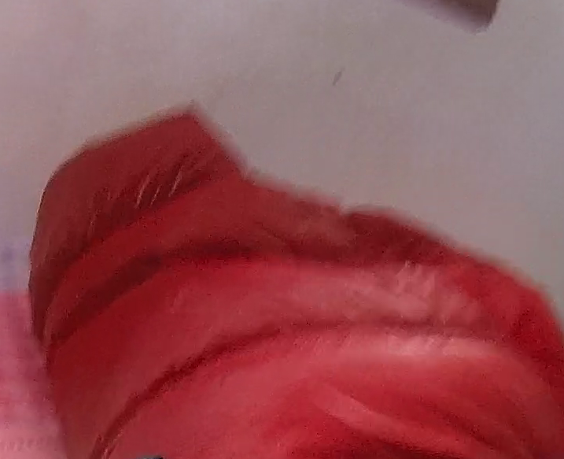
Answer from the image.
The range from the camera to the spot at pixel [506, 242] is 24.4 in.
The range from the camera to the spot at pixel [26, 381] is 11.7 in.
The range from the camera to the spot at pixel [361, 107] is 20.0 in.
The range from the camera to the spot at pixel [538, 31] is 22.2 in.
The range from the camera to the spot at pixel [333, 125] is 19.8 in.
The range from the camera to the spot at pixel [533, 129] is 23.4 in.
